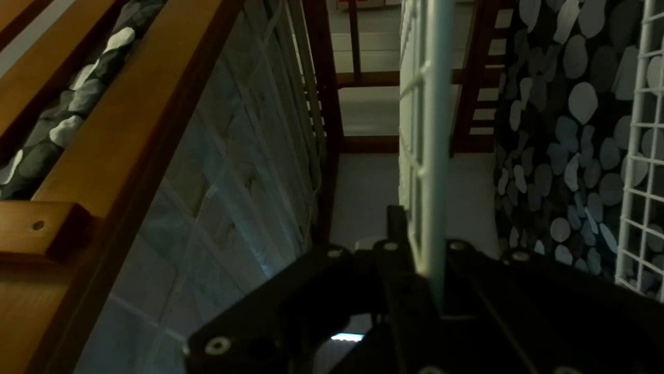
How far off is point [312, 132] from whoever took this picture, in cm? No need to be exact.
Roughly 141 centimeters.
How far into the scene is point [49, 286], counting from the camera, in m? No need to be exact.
Looks like 0.30 meters.
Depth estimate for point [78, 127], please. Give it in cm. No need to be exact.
Its depth is about 41 centimeters.
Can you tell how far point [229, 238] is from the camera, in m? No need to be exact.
I'd estimate 0.70 meters.
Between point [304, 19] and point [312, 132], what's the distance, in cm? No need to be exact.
Roughly 39 centimeters.
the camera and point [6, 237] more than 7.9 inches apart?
Yes
